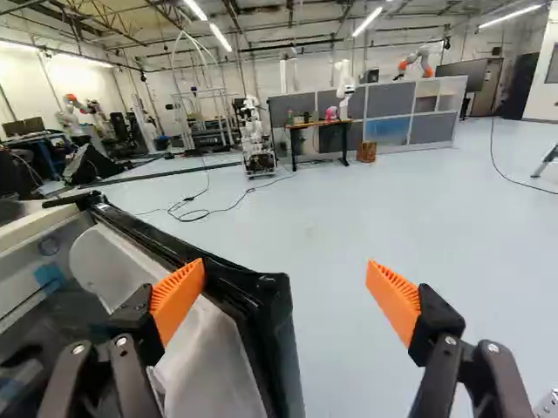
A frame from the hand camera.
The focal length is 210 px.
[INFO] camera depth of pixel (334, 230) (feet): 6
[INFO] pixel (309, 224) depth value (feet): 6
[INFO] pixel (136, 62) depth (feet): 23
